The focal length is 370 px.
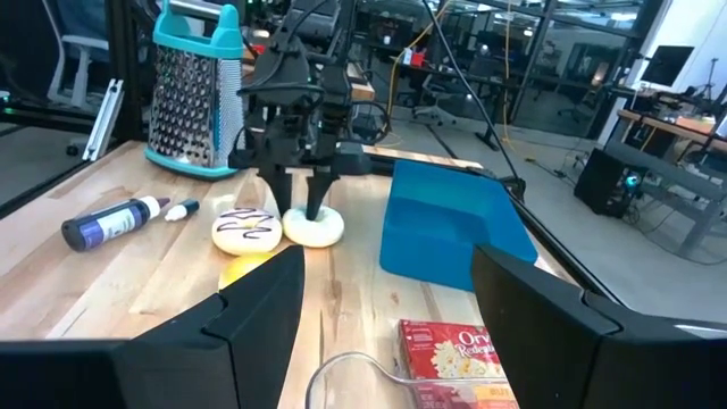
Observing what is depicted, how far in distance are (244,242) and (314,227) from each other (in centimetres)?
9.2

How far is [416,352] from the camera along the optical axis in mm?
326

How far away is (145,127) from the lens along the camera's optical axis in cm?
67.5

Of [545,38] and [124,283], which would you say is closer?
[124,283]

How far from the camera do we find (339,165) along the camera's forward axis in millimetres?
456

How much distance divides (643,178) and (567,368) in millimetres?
3756

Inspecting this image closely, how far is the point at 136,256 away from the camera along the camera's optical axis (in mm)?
397

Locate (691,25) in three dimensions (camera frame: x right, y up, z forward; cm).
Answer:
(332.4, 176.9, 368.5)

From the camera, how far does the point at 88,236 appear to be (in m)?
0.377

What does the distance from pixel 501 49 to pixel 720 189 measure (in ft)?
9.091

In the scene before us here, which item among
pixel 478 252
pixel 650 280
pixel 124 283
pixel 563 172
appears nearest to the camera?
pixel 478 252

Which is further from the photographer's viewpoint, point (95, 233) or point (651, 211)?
point (651, 211)

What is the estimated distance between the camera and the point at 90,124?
670 millimetres

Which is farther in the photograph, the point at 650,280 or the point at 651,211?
the point at 651,211

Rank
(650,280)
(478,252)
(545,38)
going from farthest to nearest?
(545,38), (650,280), (478,252)

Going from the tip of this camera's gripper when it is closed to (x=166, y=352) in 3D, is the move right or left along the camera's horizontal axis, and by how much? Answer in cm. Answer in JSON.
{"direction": "left", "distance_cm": 3.3}

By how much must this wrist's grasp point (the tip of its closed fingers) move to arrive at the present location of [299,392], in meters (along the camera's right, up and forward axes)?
(-0.060, -0.134, 0.183)

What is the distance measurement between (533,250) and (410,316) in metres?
0.169

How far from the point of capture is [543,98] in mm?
4788

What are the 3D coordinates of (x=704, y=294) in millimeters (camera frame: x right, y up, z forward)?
(2106, -573, 2239)

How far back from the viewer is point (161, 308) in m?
0.340

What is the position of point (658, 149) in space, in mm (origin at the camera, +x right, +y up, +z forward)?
(2599, 454, 3193)

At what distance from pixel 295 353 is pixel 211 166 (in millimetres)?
362

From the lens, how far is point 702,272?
98.48 inches

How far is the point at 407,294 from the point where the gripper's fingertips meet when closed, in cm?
33.1

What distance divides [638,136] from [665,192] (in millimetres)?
615

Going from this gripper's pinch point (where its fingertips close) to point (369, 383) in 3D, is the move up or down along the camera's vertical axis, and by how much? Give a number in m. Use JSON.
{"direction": "down", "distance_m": 0.136}
